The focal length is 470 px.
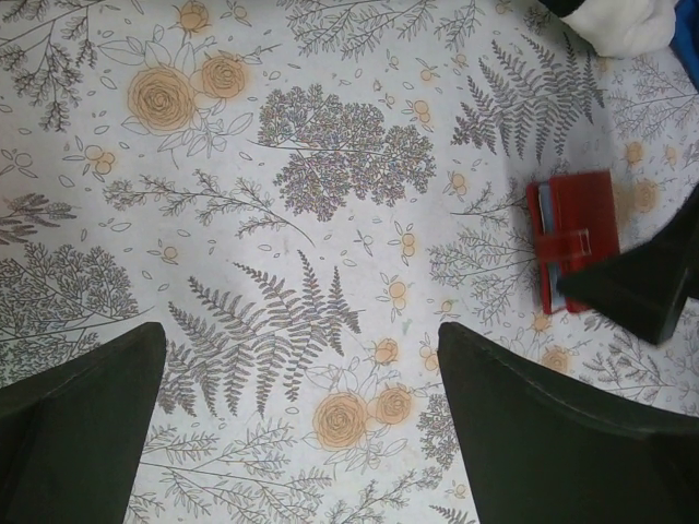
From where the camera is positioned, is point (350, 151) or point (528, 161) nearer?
point (350, 151)

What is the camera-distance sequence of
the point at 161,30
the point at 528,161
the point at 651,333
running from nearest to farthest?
the point at 161,30 < the point at 651,333 < the point at 528,161

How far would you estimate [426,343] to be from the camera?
1.137 feet

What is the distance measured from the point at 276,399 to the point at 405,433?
3.99 inches

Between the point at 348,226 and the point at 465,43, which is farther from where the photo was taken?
the point at 465,43

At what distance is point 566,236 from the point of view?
0.361 m

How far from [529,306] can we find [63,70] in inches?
14.17

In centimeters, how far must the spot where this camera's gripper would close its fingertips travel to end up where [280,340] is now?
16.2

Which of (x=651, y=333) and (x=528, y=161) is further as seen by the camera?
(x=528, y=161)

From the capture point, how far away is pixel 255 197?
297mm

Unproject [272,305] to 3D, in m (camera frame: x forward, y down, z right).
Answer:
(0.302, 0.028, -0.051)

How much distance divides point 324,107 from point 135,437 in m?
0.250

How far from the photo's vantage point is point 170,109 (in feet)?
0.907

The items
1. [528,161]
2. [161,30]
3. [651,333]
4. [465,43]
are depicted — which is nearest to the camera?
[161,30]

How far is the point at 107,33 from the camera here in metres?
0.263

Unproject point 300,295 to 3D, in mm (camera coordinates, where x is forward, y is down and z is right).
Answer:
(309, 22, -33)

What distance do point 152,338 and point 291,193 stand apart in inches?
7.43

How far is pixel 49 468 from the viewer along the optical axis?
7.8 centimetres

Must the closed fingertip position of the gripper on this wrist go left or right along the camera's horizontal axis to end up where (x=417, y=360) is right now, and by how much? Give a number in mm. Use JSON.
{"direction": "right", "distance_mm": 63}

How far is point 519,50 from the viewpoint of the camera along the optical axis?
378mm

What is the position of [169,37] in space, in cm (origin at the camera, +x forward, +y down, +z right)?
(27.6, -13.6, -10.9)

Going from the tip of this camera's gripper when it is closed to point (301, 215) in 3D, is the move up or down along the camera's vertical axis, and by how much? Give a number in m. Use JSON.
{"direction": "up", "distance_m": 0.051}

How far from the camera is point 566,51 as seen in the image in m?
0.396

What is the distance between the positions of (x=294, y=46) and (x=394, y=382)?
0.239 m

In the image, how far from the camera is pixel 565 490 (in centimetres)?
8.0

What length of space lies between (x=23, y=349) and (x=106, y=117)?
0.462 ft

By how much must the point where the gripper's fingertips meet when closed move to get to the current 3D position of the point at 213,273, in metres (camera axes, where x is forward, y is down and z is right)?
(0.139, -0.013, -0.070)
